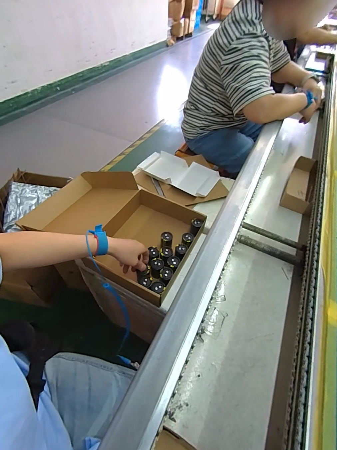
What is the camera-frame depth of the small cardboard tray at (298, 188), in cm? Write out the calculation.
Edges: (310, 158), (293, 211)
Real size across the line of sight ≈ 16.9 cm
Size in the image = sqrt((310 - 293)^2 + (211 - 158)^2) = 56 px
Focal length ≈ 220 px
Distance from the camera = focal length * real size / size in the image = 220 * 16.9 / 56 = 66.4 cm
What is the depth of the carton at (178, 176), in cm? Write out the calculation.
Edges: (146, 158), (213, 187)
Real size across the line of sight ≈ 28.7 cm
Size in the image = sqrt((213 - 146)^2 + (187 - 158)^2) = 73 px
Distance from the camera = focal length * real size / size in the image = 220 * 28.7 / 73 = 86.5 cm
